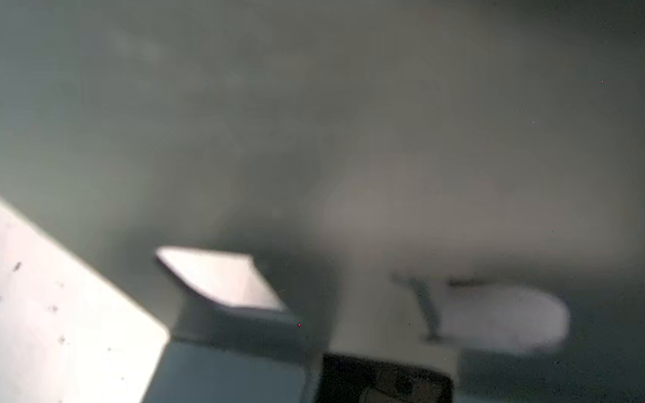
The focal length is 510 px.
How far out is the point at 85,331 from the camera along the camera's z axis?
0.452 feet

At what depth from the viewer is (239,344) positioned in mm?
72

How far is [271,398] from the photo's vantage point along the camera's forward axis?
0.225ft

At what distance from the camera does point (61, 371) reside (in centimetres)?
14.4

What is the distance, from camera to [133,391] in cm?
13.6

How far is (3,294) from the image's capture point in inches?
5.76

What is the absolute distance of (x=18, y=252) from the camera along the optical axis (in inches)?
5.56

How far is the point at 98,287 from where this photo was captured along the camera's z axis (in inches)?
5.24
